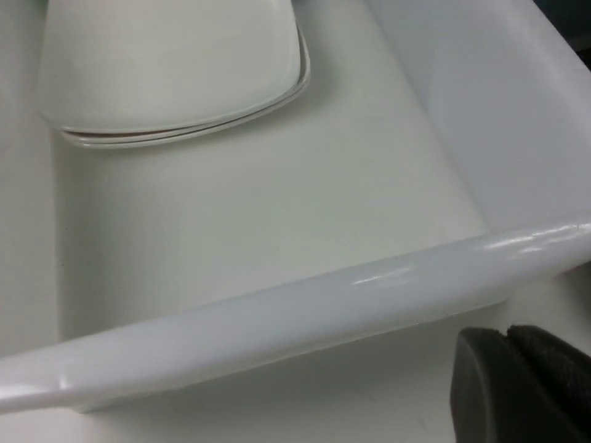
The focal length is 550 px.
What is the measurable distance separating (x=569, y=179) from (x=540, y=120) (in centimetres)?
4.3

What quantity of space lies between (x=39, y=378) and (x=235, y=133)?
0.309 m

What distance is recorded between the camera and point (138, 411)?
38.3cm

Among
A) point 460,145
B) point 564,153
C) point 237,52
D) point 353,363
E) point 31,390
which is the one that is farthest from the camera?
point 237,52

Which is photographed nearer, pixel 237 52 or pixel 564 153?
pixel 564 153

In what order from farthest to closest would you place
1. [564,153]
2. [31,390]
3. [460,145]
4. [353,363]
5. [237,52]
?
[237,52] → [460,145] → [353,363] → [564,153] → [31,390]

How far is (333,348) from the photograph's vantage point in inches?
15.77

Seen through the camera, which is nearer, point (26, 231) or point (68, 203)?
point (26, 231)

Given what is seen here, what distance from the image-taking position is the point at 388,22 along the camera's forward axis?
1.807 ft

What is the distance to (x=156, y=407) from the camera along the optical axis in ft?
1.259

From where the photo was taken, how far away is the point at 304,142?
49.8cm

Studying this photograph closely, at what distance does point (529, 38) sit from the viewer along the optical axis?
1.155 feet

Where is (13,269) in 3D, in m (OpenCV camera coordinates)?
(-0.192, 0.033, 0.377)

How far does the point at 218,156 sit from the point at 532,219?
0.858 ft

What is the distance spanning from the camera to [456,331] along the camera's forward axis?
404 millimetres

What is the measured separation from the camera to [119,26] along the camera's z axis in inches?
21.24

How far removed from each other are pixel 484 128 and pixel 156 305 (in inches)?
11.06

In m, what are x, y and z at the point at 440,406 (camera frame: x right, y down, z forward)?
(0.098, 0.125, 0.377)

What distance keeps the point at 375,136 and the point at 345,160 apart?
3.8 cm

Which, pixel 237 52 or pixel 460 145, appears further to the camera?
pixel 237 52

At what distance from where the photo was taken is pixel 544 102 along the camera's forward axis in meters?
0.346

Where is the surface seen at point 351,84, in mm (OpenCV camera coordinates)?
(53, -130, 531)

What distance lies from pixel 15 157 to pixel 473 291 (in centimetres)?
35.2
